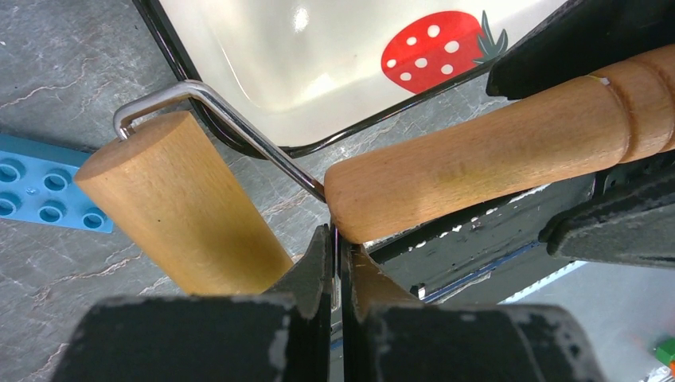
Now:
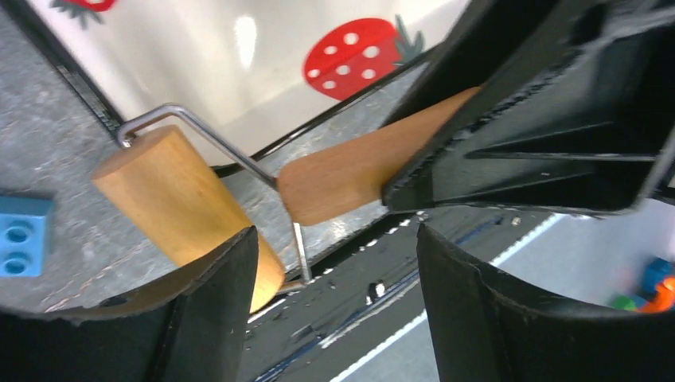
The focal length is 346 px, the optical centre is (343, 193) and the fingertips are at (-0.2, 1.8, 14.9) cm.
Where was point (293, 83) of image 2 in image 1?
[369, 71]
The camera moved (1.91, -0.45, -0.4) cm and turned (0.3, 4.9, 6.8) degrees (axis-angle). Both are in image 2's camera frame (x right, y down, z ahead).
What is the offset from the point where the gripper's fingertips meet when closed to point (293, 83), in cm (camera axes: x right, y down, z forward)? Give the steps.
Match in image 1: (369, 71)
Lens distortion: small
Without the rotation = (369, 71) rotated by (-0.3, -4.9, -6.8) degrees = (325, 73)
Disparity in x = 325 - 293 = 32 px
Pixels from centre = 325 - 343 = -18 px
Depth = (focal length · move right - pixels from centre · move ahead) / disparity = (346 · 1.91 - (-18) · (-0.4)) / 32 = (660.86 - 7.2) / 32 = 653.66 / 32 = 20.4 cm
Right of the camera = (x - centre x) · depth / focal length = (293 - 343) · 20.4 / 346 = -2.9 cm
Down from the camera = (y - centre y) · depth / focal length = (83 - 193) · 20.4 / 346 = -6.5 cm
From the fingertips = (right, down, depth) - fingertips = (-2.9, -6.5, 20.4) - (-0.2, 1.8, 14.9) = (-2.7, -8.3, 5.5) cm
Would closing now pinch that exact spot? no
